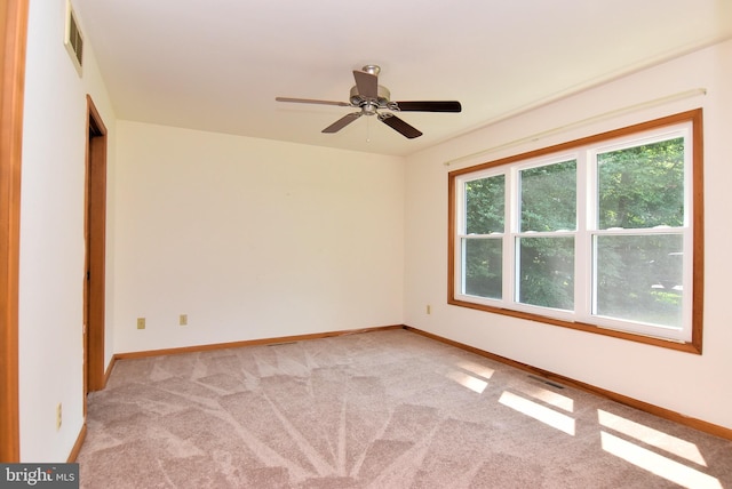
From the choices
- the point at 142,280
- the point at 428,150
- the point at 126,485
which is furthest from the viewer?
the point at 428,150

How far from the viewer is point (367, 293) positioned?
5309 millimetres

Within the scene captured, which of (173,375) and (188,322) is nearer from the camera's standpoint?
(173,375)

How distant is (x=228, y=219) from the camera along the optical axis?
14.6ft

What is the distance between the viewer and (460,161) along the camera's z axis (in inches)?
177

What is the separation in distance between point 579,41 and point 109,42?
3077 millimetres

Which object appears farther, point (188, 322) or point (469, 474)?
point (188, 322)

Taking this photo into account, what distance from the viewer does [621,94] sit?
292 cm

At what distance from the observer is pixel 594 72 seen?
283cm

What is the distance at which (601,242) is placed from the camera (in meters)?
3.15

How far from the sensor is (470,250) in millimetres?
4551

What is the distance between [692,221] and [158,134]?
493 cm

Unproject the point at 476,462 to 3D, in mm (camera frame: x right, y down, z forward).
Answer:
(621, 1226, 2082)

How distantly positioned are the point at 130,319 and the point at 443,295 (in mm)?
3619

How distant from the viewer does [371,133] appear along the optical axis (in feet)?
14.1

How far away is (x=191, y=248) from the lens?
4.26 metres

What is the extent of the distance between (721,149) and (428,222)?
3070 mm

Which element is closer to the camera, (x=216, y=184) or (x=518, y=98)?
(x=518, y=98)

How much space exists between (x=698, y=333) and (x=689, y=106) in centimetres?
155

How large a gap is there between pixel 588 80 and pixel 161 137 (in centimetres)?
422

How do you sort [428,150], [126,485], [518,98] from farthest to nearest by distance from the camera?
[428,150]
[518,98]
[126,485]

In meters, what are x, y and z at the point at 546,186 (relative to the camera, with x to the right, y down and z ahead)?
(1.77, -0.57, 3.63)

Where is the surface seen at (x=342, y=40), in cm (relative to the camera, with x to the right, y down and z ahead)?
(-15, -132, 239)
